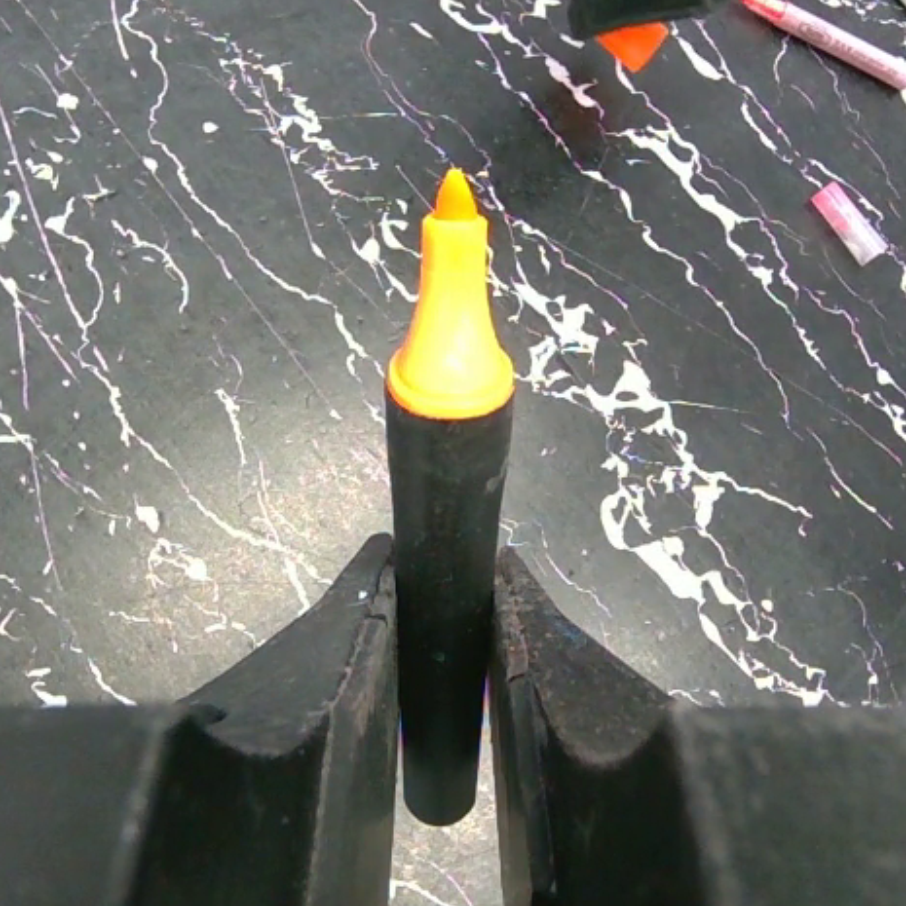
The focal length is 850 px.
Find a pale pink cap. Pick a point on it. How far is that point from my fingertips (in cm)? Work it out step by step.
Where the fingertips would meet: at (444, 556), depth ~ 14.9 cm
Pale pink cap: at (832, 203), depth ~ 37.4 cm
Ahead = object depth - fingertip depth = 37.4 - 14.9 = 22.5 cm
Right of the fingertips ~ 17.0 cm
Down from the fingertips ~ -13.0 cm
Distance = sqrt(ahead**2 + right**2 + down**2) = sqrt(22.5**2 + 17.0**2 + (-13.0)**2) = 31.1 cm
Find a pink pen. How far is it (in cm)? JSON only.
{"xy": [883, 67], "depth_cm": 41.0}
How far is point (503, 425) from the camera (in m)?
0.106
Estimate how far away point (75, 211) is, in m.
0.285
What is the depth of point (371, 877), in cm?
8.2
